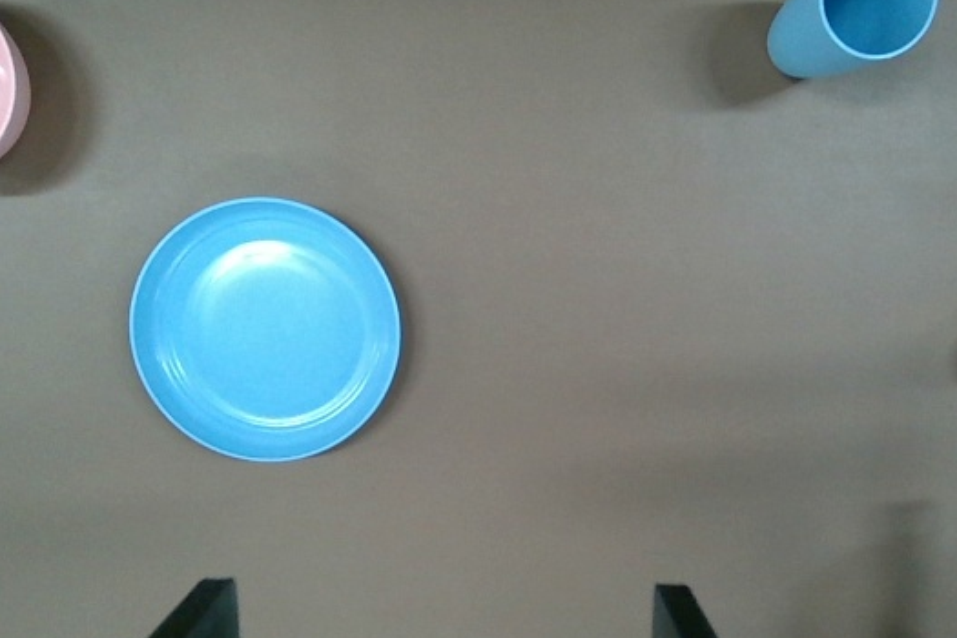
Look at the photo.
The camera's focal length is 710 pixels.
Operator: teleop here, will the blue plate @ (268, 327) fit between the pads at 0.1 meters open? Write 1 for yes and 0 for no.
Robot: 0
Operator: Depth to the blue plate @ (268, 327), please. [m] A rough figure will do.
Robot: 0.54 meters
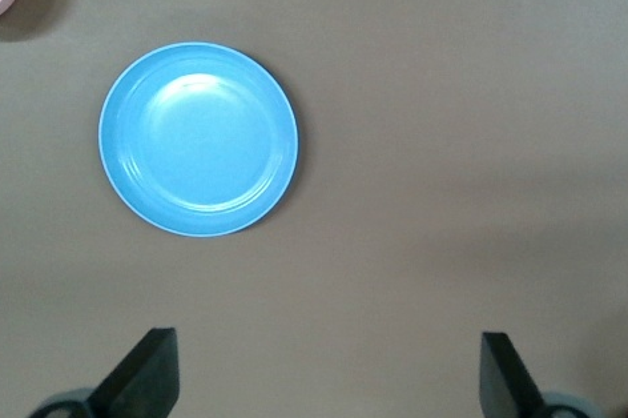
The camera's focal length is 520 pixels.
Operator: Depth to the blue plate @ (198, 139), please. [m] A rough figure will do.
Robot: 0.53 meters
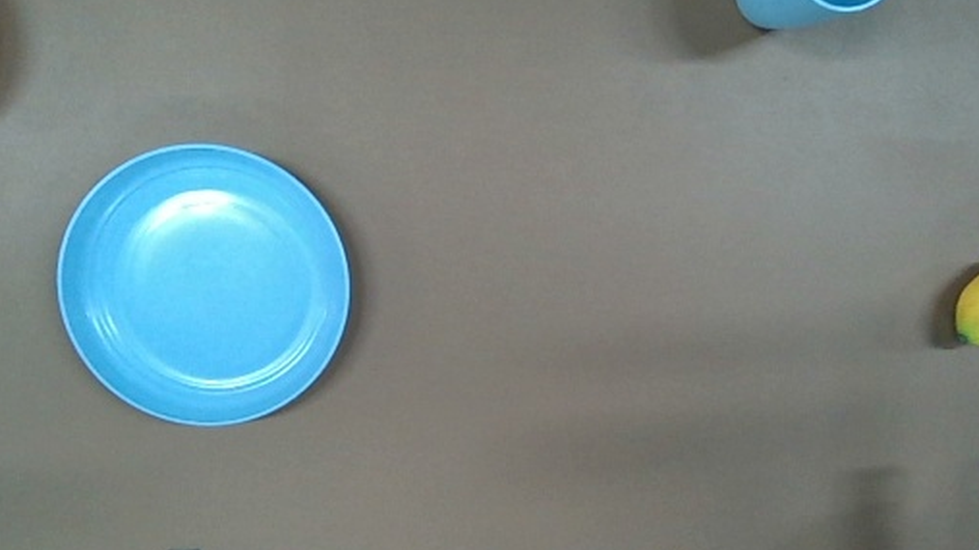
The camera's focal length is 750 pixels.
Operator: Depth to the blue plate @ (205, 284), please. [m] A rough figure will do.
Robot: 0.54 meters
